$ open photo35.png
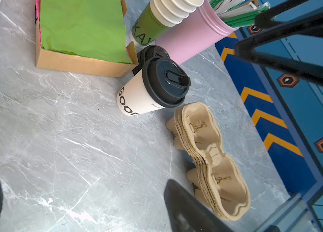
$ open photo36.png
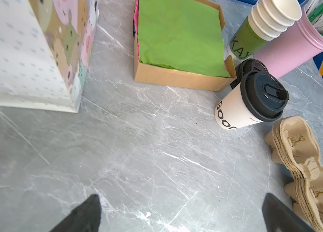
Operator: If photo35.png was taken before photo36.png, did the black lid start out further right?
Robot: No
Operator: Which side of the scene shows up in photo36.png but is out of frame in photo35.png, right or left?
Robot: Left
